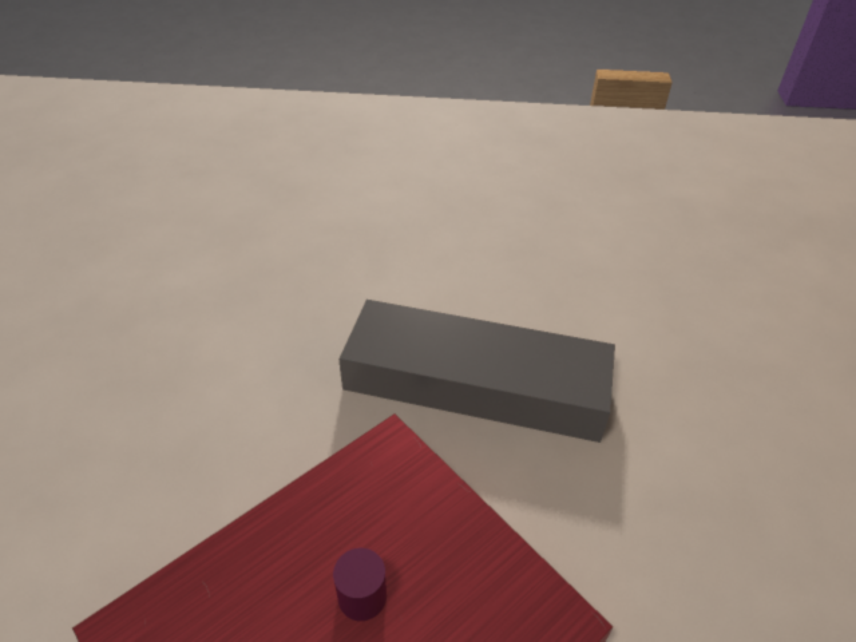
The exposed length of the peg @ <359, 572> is 2.2 centimeters.
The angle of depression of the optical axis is 45°.
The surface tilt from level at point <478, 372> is 0°.
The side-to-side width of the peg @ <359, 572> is 2.0 centimeters.
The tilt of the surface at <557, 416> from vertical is 0°.
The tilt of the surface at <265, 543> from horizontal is 0°.
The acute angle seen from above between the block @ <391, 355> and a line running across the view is 14°.
